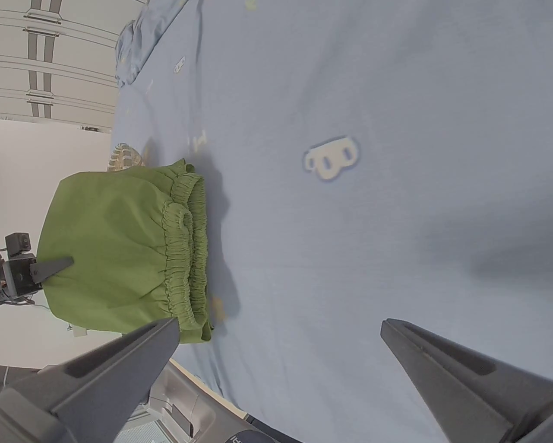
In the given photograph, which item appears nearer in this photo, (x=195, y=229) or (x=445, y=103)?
(x=445, y=103)

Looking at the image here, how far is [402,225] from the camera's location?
14.1 centimetres

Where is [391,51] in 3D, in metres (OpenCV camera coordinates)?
(0.091, -0.134, 0.137)

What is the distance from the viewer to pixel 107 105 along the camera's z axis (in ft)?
4.933

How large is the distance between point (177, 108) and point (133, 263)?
30.5 centimetres

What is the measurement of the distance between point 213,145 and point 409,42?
0.838 feet

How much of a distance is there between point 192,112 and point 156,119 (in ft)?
0.657

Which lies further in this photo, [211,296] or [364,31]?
[211,296]

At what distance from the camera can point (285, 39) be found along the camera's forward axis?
206 millimetres

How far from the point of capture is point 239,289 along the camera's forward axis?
0.835 feet

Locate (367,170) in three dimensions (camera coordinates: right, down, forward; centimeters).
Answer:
(6.8, -3.8, 15.8)

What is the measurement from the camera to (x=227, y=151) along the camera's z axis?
272 millimetres

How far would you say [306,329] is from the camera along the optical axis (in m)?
0.193

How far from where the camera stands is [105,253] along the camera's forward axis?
0.229 m

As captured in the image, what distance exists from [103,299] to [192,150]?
24.4 centimetres

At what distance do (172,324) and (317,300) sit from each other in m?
0.130

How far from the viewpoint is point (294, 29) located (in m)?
0.198

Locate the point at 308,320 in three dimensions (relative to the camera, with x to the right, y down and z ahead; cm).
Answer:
(2.9, 8.9, 19.1)

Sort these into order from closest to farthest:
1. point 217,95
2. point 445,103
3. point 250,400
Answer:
point 445,103, point 250,400, point 217,95

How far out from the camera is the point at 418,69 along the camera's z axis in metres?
0.126

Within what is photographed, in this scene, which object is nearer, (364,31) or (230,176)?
(364,31)

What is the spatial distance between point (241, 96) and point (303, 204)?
0.165 meters

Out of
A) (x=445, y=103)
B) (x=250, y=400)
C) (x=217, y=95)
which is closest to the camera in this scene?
(x=445, y=103)
